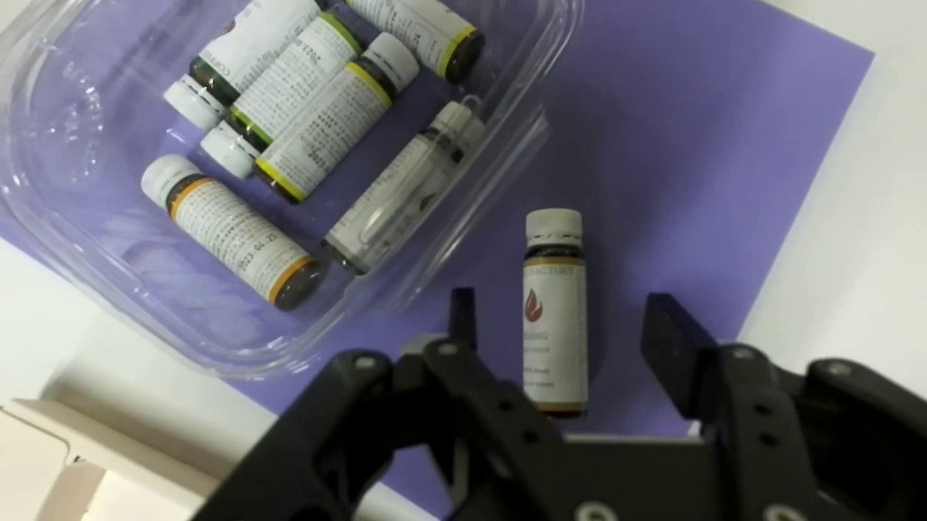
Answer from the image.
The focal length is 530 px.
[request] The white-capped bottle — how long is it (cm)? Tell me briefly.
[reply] 7.8 centimeters, roughly.
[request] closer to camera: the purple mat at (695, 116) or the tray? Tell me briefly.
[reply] The tray is closer to the camera.
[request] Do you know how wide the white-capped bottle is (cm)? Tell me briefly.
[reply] I'd put it at 2.4 centimeters.
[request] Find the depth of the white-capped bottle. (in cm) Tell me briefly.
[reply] 19.7 centimeters.
